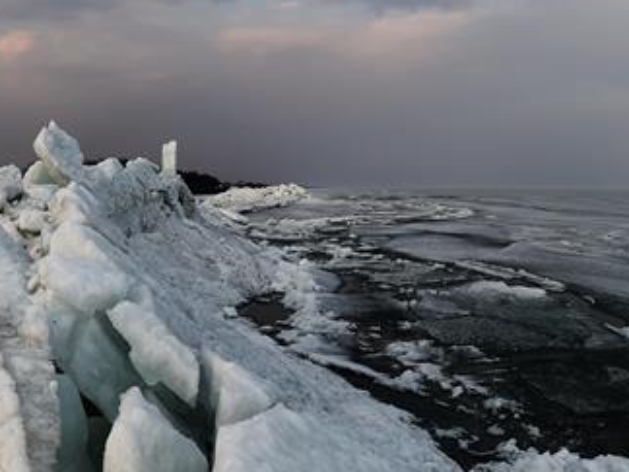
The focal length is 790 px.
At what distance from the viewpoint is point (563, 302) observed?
20.3m

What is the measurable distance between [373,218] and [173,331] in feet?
149

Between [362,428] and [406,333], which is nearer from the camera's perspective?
[362,428]

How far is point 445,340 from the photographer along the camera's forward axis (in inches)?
607

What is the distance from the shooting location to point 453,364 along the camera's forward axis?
1371 centimetres

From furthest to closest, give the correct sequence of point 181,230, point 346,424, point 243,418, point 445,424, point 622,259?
1. point 622,259
2. point 181,230
3. point 445,424
4. point 346,424
5. point 243,418

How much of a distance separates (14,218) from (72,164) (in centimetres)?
544

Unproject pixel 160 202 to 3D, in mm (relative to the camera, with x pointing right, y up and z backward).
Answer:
(-3821, 817, -21128)

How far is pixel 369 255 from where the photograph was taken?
96.1ft

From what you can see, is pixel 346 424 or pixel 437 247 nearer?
pixel 346 424

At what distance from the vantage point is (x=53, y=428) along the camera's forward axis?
4981 mm

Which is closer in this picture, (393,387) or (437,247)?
(393,387)

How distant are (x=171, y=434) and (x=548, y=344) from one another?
11.9 m

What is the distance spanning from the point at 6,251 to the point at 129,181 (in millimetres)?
11276

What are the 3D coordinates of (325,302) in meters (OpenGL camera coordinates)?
(0.36, -1.59, -18.82)

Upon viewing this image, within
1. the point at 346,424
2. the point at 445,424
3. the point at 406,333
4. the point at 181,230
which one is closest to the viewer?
the point at 346,424

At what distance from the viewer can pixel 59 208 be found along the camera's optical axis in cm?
1049

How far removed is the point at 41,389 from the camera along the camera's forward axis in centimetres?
520

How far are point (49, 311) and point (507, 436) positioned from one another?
6362mm

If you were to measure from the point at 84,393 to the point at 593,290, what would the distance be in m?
19.2

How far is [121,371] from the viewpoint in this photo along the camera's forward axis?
6.47 meters

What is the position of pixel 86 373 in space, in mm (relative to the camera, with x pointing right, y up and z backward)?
(-1668, -1049, -6228)

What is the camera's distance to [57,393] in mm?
5348
